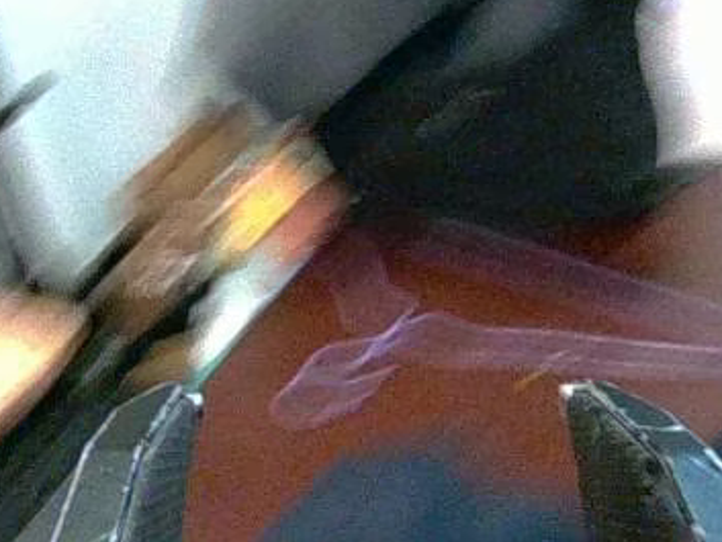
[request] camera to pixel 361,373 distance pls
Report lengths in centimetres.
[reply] About 44.6 cm.
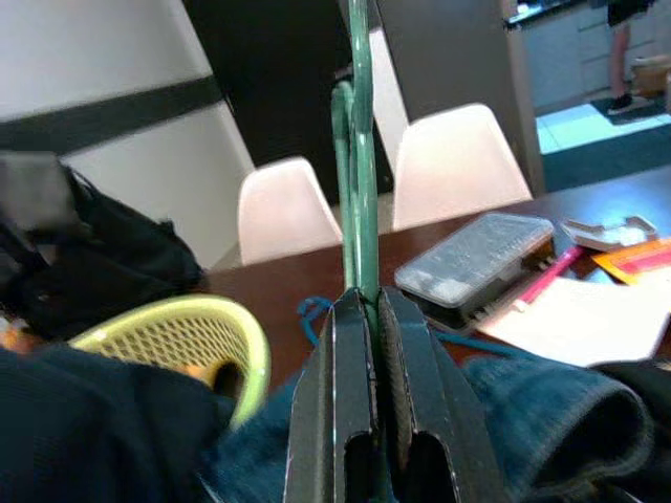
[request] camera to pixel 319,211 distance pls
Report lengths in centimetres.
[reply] About 110.1 cm.
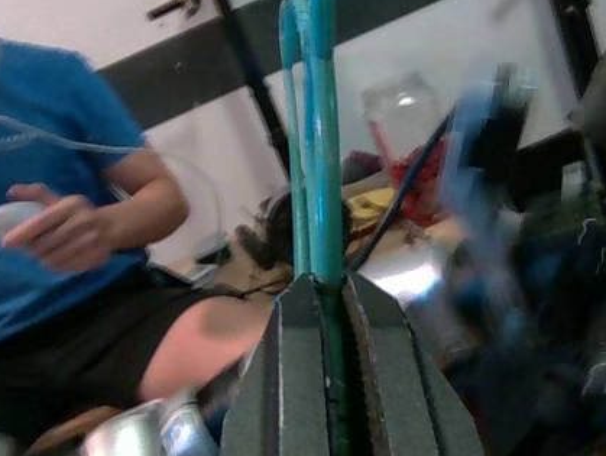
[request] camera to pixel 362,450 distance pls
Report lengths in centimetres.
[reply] About 8.0 cm.
